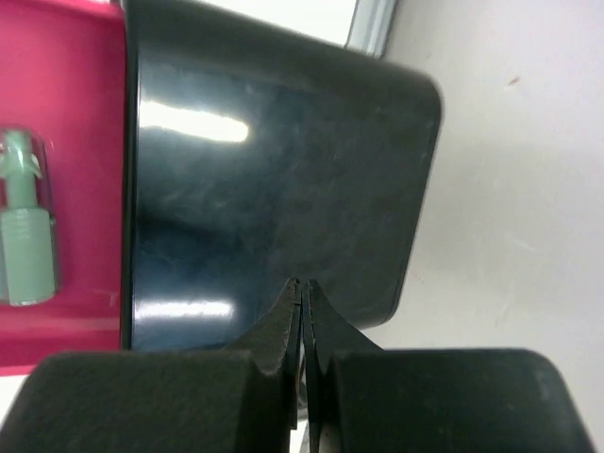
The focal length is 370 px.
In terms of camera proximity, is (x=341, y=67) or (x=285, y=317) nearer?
(x=285, y=317)

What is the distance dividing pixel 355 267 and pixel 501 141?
0.729ft

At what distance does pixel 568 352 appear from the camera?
0.31 meters

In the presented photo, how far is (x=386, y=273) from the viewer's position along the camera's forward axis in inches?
10.28

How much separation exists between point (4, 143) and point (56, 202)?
0.109 feet

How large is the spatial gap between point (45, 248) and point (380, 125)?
188mm

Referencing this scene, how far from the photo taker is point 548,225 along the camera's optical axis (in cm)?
32.1

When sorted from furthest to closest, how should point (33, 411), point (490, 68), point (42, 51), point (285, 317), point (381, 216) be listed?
point (490, 68)
point (381, 216)
point (42, 51)
point (285, 317)
point (33, 411)

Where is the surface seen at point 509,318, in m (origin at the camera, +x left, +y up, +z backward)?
(-0.187, -0.082, -0.345)

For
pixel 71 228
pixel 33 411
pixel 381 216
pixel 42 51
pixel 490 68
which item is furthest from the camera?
pixel 490 68

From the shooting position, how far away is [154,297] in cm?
17.0

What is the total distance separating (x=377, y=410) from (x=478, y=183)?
386 millimetres

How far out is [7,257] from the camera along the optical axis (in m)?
0.17

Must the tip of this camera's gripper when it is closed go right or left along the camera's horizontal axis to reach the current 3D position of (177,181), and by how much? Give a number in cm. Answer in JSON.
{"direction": "left", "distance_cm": 5.4}

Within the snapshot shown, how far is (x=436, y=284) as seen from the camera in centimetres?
40.9

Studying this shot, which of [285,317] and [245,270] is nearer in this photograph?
[285,317]

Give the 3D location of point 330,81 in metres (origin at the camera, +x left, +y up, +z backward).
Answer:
(-0.011, 0.076, -0.189)

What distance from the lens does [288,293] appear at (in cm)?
12.3

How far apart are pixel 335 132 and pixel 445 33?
30.2 cm

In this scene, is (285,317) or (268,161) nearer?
(285,317)

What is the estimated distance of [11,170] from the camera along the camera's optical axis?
0.17 m

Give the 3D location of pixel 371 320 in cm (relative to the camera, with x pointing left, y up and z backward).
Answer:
(-4.6, -6.5, -27.2)

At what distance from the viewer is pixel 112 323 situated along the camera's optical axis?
0.20m

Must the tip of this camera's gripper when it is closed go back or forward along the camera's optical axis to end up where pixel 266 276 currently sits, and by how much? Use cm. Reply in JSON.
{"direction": "forward", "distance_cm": 5.5}

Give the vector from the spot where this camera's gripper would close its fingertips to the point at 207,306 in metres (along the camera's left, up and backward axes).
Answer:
(0.049, -0.016, -0.038)

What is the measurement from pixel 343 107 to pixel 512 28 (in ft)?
0.88

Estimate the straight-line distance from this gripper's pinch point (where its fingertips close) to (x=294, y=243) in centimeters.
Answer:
6.1
